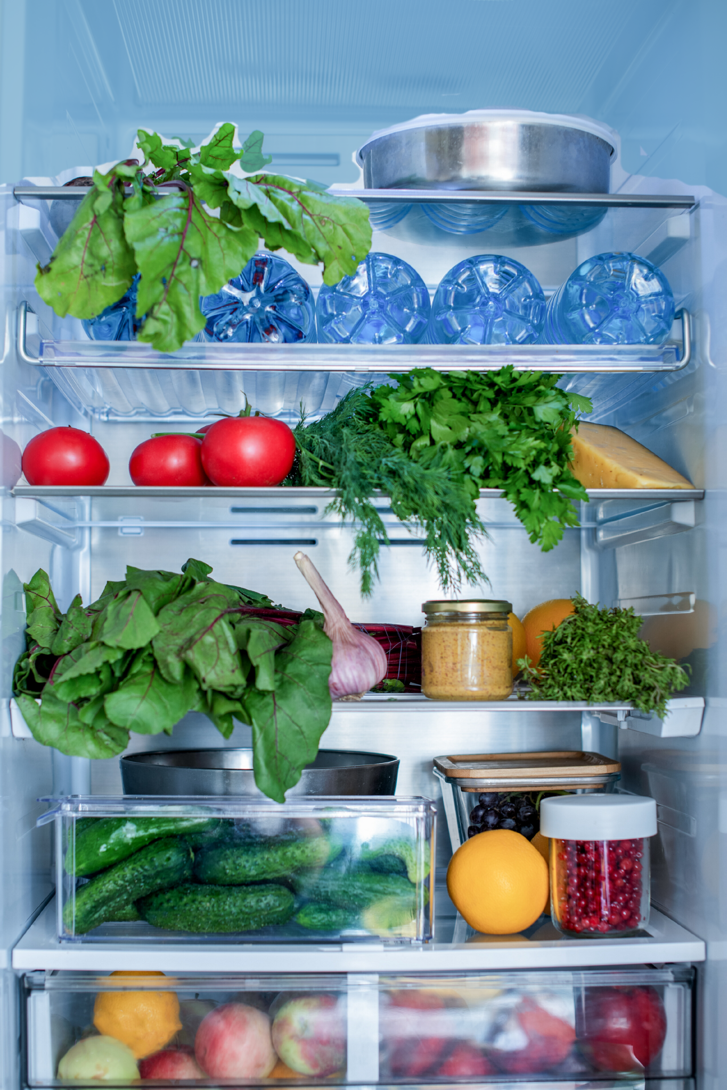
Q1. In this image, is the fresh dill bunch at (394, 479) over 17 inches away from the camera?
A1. yes

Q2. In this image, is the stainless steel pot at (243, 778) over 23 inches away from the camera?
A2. yes

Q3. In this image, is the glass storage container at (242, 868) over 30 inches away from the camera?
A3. yes

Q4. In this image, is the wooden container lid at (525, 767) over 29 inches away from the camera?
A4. yes

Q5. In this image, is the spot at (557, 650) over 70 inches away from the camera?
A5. no

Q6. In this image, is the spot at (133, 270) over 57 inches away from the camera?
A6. no

